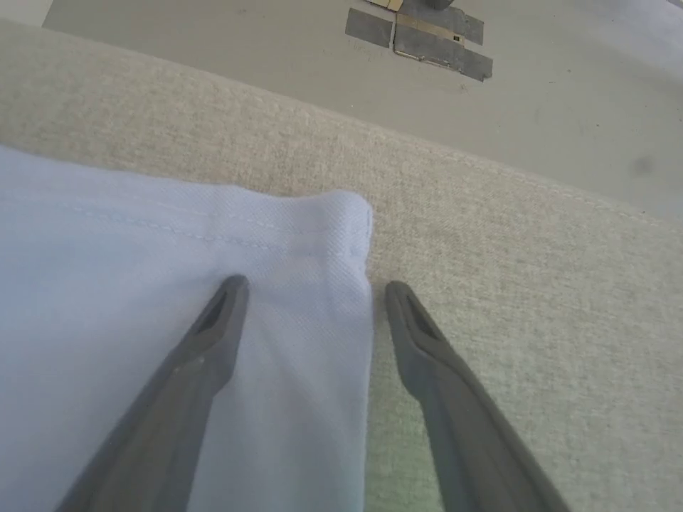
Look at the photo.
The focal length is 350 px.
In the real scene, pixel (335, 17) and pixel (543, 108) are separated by 37.0 centimetres, point to point.
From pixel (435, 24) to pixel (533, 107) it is 20.9 centimetres.
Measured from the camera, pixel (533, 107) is 60.2 centimetres away.
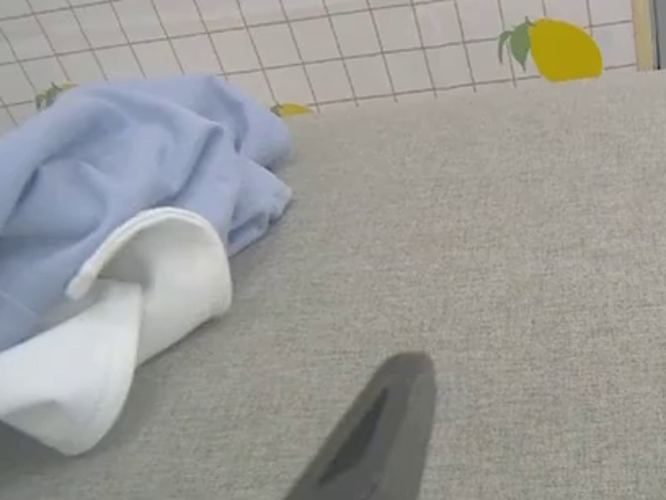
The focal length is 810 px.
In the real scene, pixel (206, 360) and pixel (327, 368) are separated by 4.4 centimetres, point to point.
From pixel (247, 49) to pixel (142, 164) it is 73.3 centimetres.
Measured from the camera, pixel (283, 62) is 100.7 centimetres away.
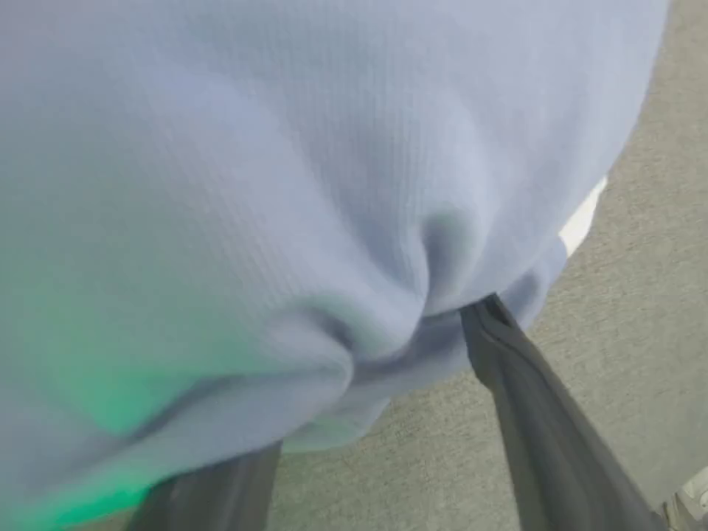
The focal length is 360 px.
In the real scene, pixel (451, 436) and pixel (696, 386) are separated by 15.3 centimetres, point to point.
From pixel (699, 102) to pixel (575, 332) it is 18.0 centimetres.
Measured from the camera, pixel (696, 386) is 17.8 centimetres away.
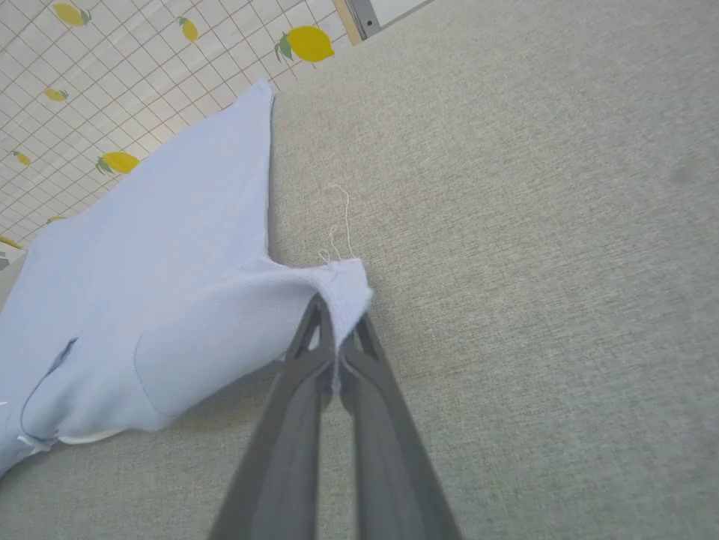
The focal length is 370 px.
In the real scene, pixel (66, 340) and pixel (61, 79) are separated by 78.4 centimetres, point to point.
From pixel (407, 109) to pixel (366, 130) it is 3.2 centimetres.
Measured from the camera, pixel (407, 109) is 26.8 centimetres away.
